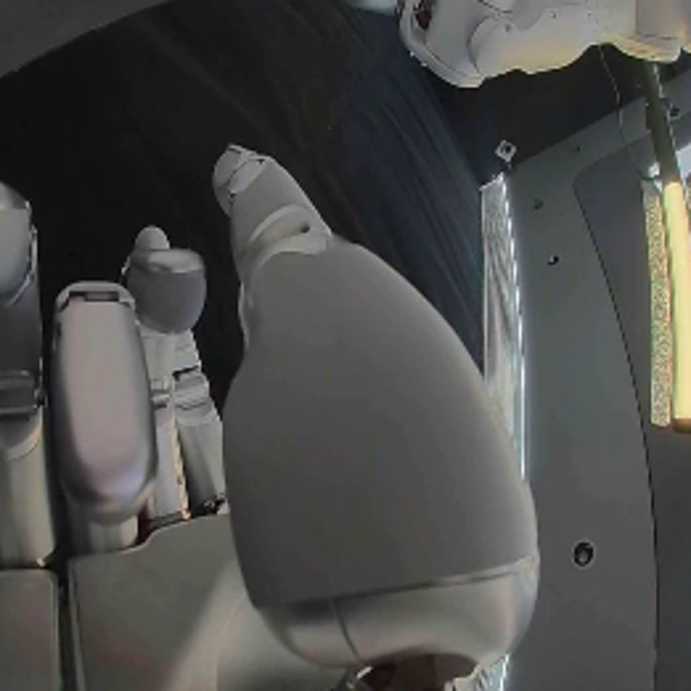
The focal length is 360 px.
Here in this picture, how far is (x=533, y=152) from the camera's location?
2.921 meters

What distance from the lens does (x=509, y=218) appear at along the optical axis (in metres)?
2.727

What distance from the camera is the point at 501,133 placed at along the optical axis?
2.824 metres

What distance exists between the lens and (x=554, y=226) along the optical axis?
2.350m
